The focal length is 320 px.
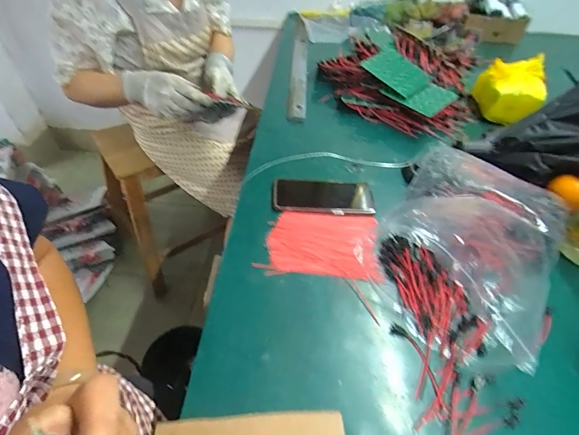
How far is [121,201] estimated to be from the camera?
4.056 feet

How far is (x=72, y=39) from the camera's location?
2.115ft

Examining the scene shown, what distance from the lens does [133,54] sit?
72.6 cm

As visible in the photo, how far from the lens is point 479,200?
18.36 inches

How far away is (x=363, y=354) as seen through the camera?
360mm

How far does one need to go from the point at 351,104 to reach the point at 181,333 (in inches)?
28.88

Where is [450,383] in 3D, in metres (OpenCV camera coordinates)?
(0.171, 0.175, 0.340)

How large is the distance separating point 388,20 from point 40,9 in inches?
54.53

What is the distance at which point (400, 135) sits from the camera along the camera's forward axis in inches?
27.84

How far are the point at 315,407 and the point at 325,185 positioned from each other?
12.94 inches

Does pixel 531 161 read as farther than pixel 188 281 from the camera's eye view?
No

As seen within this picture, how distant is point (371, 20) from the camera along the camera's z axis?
1.12 meters

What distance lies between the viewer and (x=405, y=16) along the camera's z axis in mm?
1099

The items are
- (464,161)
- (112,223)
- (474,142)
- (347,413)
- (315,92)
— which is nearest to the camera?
(347,413)

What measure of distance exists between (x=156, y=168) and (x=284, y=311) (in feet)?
2.38

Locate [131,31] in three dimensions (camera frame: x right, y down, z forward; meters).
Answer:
(-0.342, -0.400, 0.693)

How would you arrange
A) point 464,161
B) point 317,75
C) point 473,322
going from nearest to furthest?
point 473,322 < point 464,161 < point 317,75

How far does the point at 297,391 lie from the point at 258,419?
0.05 meters

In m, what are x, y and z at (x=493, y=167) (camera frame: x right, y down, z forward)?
(0.335, -0.082, 0.528)

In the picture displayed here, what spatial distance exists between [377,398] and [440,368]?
8.1 centimetres

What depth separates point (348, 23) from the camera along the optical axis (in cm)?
115.5

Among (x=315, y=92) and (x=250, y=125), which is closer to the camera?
(x=315, y=92)

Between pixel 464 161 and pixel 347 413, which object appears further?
pixel 464 161
